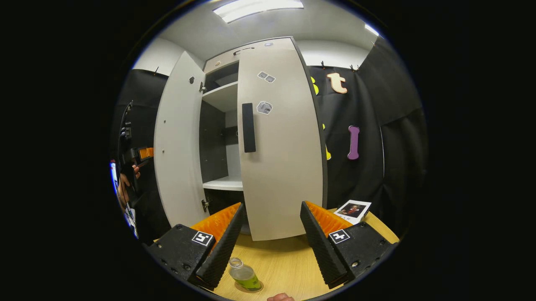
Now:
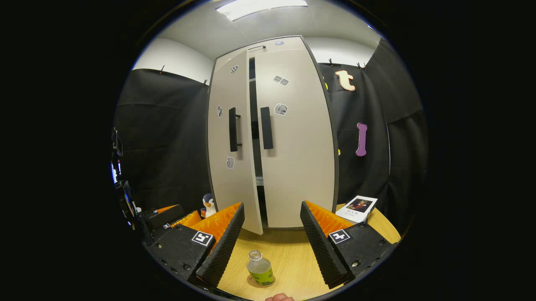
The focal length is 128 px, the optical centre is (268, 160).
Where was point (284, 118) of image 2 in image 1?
[268, 118]
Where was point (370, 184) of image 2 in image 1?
[363, 188]
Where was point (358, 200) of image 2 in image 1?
[350, 205]
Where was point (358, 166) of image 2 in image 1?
[349, 170]
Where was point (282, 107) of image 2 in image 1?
[266, 105]
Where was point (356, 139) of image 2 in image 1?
[348, 142]
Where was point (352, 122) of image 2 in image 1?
[343, 125]
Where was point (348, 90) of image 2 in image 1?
[339, 92]
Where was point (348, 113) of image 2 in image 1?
[339, 116]
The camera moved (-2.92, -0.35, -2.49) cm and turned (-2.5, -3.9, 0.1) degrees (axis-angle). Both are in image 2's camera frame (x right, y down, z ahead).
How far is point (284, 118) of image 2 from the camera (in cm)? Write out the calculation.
Match in image 1: (268, 118)
Lens distortion: too large to triangulate
Depth by eye ~ 35.4 cm
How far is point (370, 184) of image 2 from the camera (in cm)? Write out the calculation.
Match in image 1: (363, 188)
Lens distortion: too large to triangulate
Depth by eye ~ 77.3 cm
